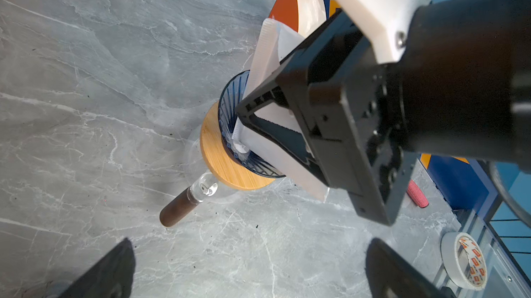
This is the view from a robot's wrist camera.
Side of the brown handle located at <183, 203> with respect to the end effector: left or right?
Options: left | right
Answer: left
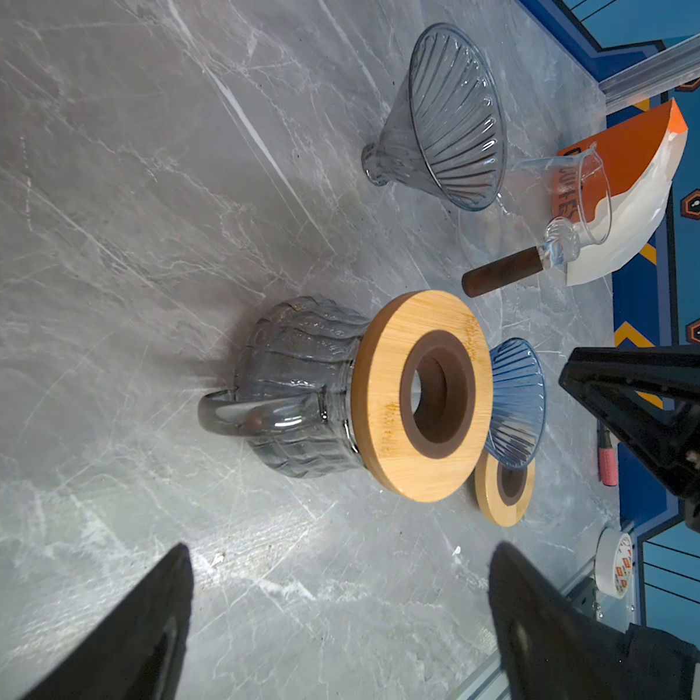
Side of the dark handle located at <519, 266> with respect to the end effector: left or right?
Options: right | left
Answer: right
